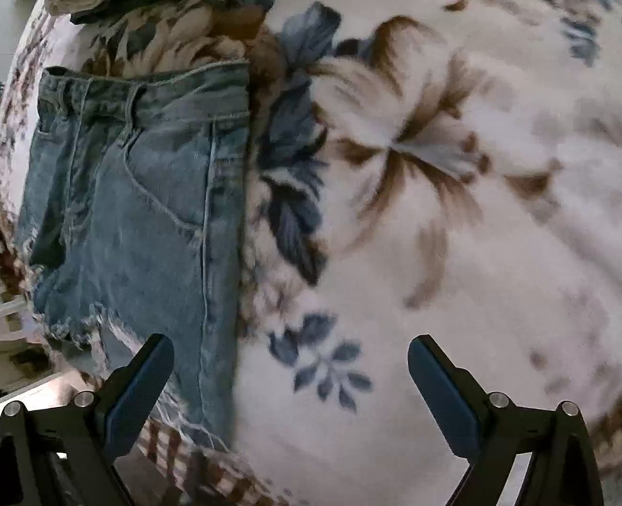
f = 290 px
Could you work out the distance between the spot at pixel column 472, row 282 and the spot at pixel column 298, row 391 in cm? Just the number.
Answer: 11.9
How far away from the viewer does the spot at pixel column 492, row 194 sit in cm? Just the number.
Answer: 10.5
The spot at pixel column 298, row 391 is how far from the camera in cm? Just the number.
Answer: 16.8
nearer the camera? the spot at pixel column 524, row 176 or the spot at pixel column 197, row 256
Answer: spot at pixel column 524, row 176
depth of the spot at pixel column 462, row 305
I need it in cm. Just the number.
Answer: 11.7
